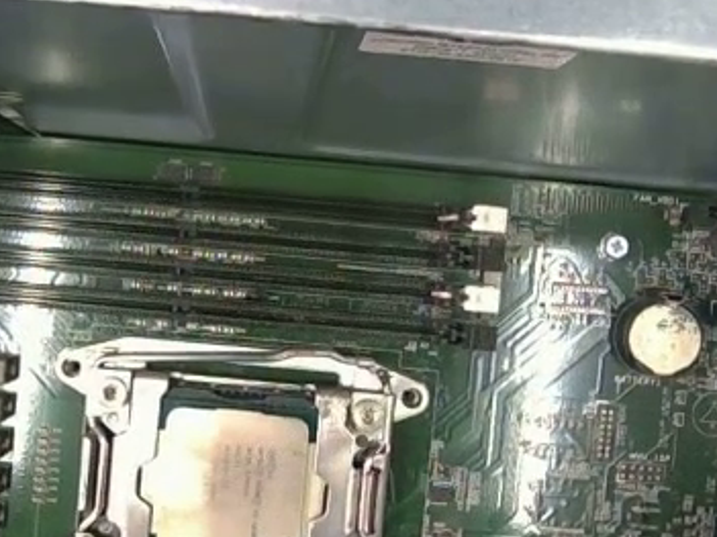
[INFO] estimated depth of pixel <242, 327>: 22 cm.
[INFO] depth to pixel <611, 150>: 19 cm.
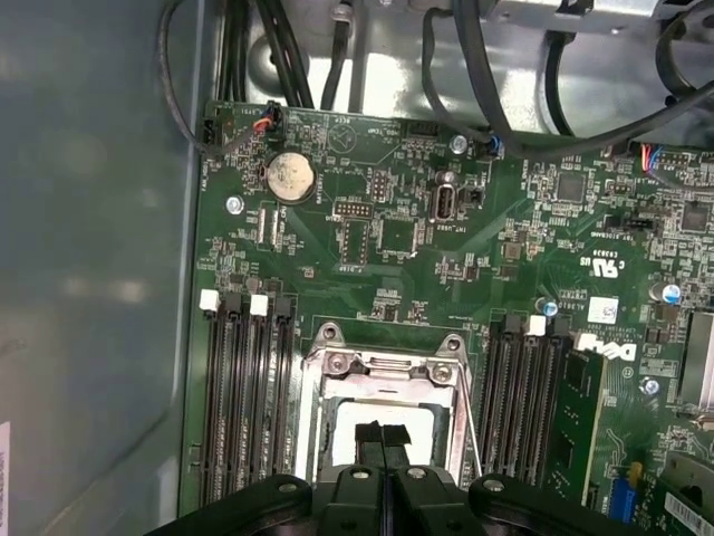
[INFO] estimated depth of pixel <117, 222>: 14 cm.
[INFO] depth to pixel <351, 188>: 20 cm.
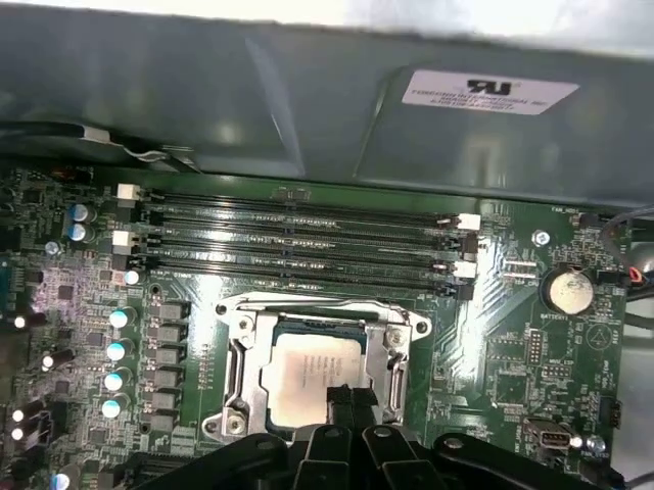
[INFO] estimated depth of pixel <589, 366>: 19 cm.
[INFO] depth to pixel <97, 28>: 7 cm.
